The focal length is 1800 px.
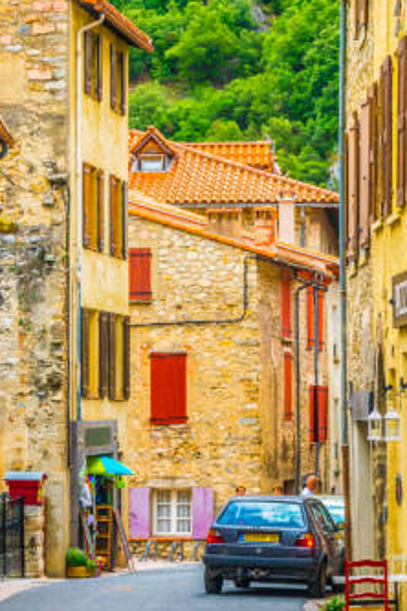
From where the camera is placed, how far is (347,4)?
74.5 ft

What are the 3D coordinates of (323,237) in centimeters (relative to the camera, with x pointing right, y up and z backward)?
(398, 225, -5965)

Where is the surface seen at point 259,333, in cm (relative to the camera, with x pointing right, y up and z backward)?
(133, -65, -4285)

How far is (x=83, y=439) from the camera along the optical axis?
1255 inches

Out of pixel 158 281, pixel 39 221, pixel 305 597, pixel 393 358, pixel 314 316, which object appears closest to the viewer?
pixel 393 358

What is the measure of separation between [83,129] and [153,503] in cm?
1293

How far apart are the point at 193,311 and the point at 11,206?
11.9 metres

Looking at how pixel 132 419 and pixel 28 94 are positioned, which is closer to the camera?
pixel 28 94

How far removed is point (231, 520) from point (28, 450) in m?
8.85

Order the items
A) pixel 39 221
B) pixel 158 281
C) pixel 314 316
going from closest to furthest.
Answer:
pixel 39 221
pixel 158 281
pixel 314 316

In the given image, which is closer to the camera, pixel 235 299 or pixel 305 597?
pixel 305 597

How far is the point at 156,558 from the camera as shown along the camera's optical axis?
43.0m

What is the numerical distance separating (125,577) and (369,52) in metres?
13.3

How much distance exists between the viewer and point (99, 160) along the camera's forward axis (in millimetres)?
34529

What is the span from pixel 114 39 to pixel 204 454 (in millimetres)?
11344

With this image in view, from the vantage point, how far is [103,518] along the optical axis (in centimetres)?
3553

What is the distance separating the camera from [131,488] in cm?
4283

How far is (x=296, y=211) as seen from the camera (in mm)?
57677

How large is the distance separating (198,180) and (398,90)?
37584 millimetres

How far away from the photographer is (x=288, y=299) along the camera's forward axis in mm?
46703

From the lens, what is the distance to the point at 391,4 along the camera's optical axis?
1702 cm

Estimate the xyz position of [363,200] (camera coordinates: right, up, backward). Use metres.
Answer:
(1.72, 1.12, -19.32)

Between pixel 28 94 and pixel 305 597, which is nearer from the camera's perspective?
pixel 305 597
